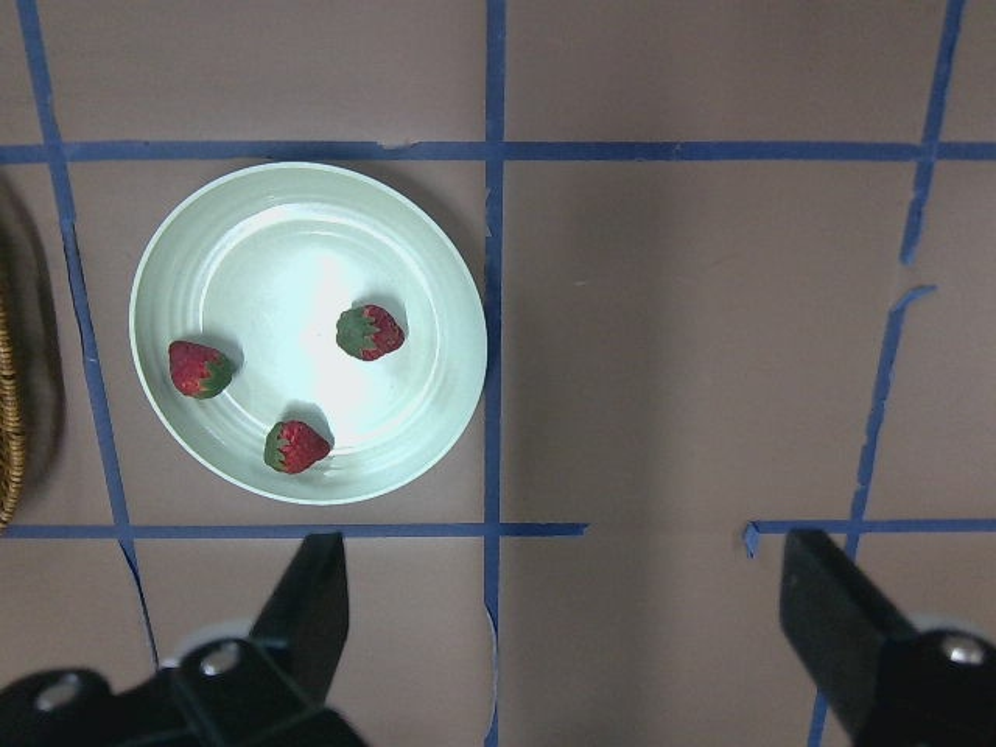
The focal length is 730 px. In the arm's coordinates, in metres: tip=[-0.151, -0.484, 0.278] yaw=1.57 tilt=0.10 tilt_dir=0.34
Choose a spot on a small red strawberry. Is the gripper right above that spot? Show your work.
Small red strawberry: pixel (368, 333)
Spot straight below the gripper: (524, 296)
Error right in the image ≈ -0.087 m
Error up in the image ≈ -0.012 m
Image right, in the arm's axes = (cos(yaw), sin(yaw)) = (cos(1.57), sin(1.57)) = (0.001, 1.000)
Image up, in the arm's axes = (-sin(yaw), cos(yaw)) = (-1.000, 0.001)
Move = error right × image right + error up × image up = -0.087 × (0.001, 1.000) + (-0.012) × (-1.000, 0.001) = (0.012, -0.087) m
Target = tip + move = (-0.151, -0.484) + (0.012, -0.087) = (-0.139, -0.571) m
Length of the move = √(0.012² + (-0.087)²) = 0.088 m
Lined up (within 0.02 m)? 0.088 ≥ 0.02, so no
